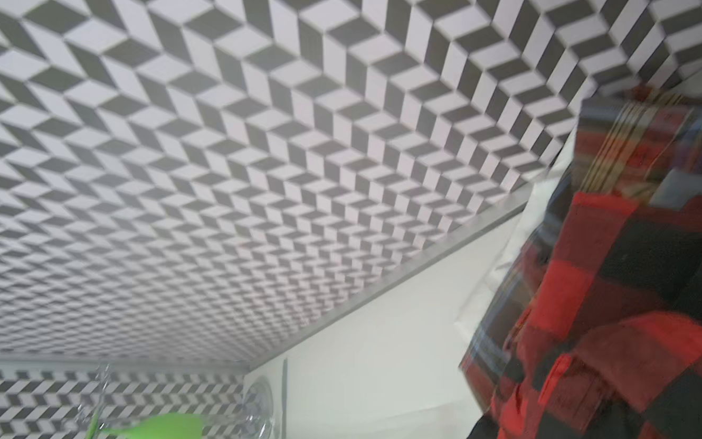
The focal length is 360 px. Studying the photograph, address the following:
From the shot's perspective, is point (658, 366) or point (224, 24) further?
point (224, 24)

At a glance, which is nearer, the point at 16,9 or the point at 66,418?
the point at 16,9

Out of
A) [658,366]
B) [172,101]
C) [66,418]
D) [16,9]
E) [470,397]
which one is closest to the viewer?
[658,366]

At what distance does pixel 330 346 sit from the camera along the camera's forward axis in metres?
0.584

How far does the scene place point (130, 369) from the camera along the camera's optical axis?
0.750 metres

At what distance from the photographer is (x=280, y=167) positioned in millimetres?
347

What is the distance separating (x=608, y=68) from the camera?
0.297m

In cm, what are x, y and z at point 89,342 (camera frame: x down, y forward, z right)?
(21.9, 64.1, -50.0)

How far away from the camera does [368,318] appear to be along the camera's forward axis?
532 mm

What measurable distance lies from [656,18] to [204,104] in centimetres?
33.0

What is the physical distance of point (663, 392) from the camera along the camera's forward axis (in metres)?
0.150

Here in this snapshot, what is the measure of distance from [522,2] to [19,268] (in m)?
0.584

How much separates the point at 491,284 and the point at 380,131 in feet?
0.629

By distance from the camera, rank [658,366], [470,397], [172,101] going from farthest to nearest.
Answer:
[470,397]
[172,101]
[658,366]

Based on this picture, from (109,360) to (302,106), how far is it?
76.1 cm

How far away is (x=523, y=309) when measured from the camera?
32.6 centimetres

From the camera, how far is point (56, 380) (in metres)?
0.675

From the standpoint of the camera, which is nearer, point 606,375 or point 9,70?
point 606,375

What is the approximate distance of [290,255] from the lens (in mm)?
482

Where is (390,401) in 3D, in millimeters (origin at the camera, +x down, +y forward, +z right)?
(226, 451, 52)

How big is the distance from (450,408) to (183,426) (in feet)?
1.546

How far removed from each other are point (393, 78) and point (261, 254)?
28.4 cm

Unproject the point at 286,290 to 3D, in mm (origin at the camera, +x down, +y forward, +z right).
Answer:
(111, 568, -105)
